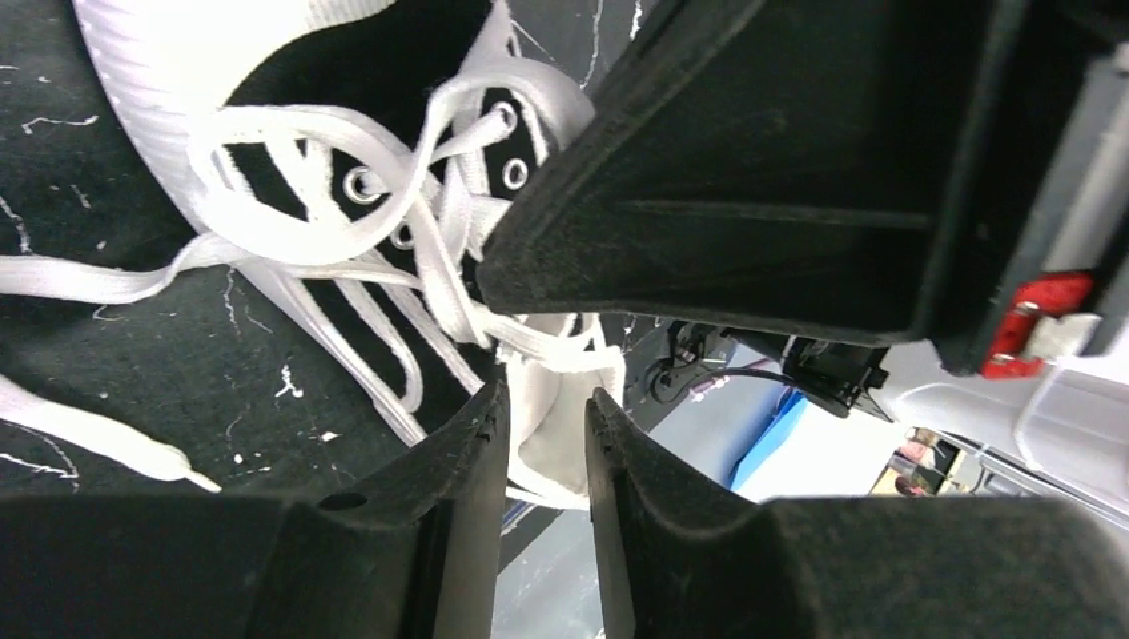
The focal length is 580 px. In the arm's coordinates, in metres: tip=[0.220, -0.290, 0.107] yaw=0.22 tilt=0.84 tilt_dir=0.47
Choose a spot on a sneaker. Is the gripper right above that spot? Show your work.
Sneaker: pixel (304, 189)
Where the gripper would land: (490, 356)
Gap right in the picture: about -0.026 m
Gap up in the picture: about 0.050 m
Picture right, in the arm's axes = (cos(yaw), sin(yaw)) = (cos(0.22), sin(0.22)) = (0.976, 0.218)
Picture up, in the arm's axes = (-sin(yaw), cos(yaw)) = (-0.218, 0.976)
Move = gap right * picture right + gap up * picture up = -0.026 * (0.976, 0.218) + 0.050 * (-0.218, 0.976) = (-0.036, 0.043) m
New position = tip + move = (0.220, -0.290) + (-0.036, 0.043) = (0.184, -0.247) m
Distance to move = sqrt((-0.036)^2 + 0.043^2) = 0.056 m
Lined up (within 0.02 m)? 0.056 >= 0.02, so no
